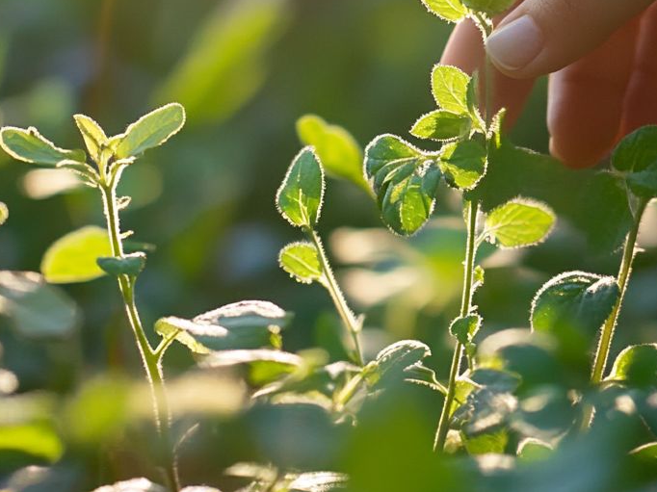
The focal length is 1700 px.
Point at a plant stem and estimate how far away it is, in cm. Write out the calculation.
Pixel: (463, 313)
Opposite edges: (439, 451), (475, 198)
Apparent span = √((475 - 439)² + (451 - 198)²) = 256 px
Physical span ≈ 6.7 cm
Distance = focal length · physical span / apparent span = 1700 · 6.7 / 256 = 44.5 cm
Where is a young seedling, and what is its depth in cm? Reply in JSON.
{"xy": [117, 263], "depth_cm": 42.6}
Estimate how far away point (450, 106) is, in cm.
45.6
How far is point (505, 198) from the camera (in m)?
0.456
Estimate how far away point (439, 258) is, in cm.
61.2
